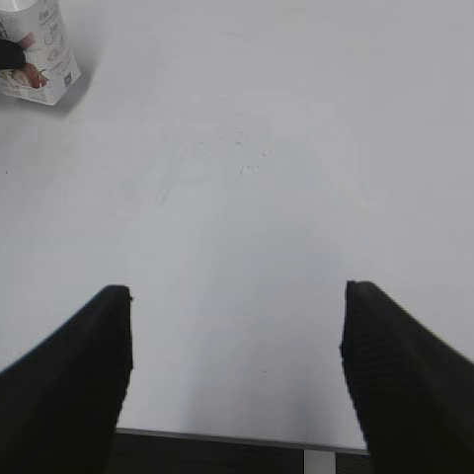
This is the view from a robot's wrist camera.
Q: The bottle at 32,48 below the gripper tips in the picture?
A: No.
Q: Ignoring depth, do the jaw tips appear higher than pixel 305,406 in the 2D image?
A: Yes.
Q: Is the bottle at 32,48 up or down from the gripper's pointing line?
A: Up.
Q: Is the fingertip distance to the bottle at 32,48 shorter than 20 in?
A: Yes.
